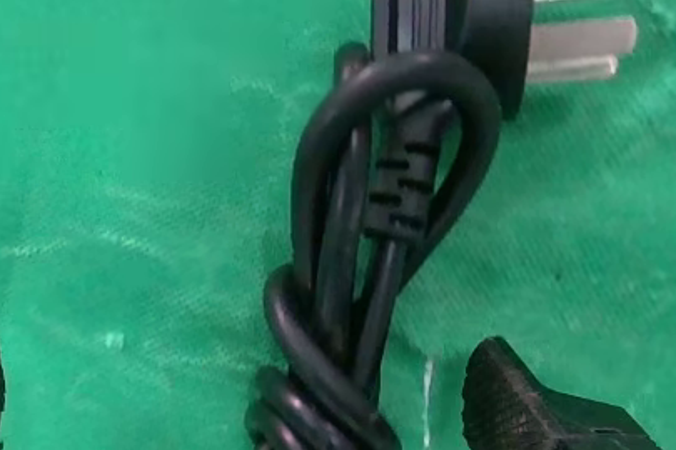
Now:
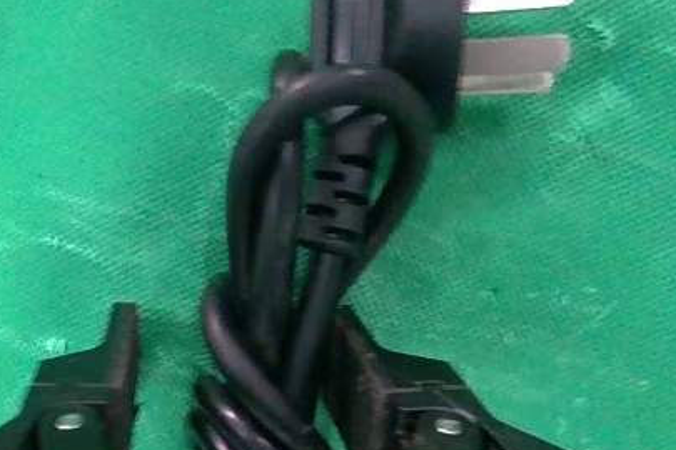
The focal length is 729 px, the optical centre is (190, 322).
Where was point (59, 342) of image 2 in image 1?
[117, 337]
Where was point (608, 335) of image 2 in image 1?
[675, 321]
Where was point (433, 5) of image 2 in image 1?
out of view
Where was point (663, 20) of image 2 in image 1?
out of view
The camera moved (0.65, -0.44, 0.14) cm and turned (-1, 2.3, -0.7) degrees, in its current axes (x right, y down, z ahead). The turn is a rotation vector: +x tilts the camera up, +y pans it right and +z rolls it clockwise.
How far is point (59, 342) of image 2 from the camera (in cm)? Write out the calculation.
In image 1: (117, 337)
Lens distortion: small
Corrected for the turn = (117, 337) rotated by (1, -2.3, 0.7) degrees = (87, 323)
Parallax in x = 87 - 59 = 28 px
Pixels from centre = 87 - 190 = -103 px
Depth = (focal length * move right - pixels from centre * move ahead) / parallax = (729 * 0.65 - (-103) * 0.14) / 28 = (473.85 - (-14.42)) / 28 = 488.27 / 28 = 17.4 cm
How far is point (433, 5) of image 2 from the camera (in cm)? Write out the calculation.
In image 1: out of view, so can't triangulate
Depth ≈ 12.1 cm
